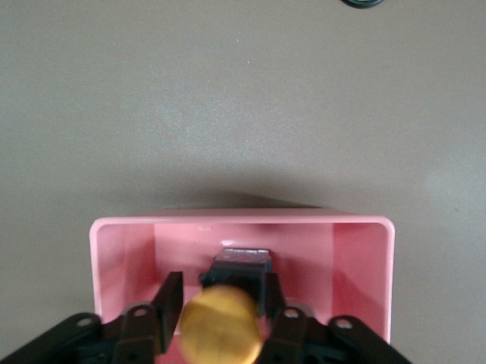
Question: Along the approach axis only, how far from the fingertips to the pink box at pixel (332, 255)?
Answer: I'd say 4.3 centimeters.

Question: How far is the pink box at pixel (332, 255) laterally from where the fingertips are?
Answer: From here, 7.3 centimeters right.

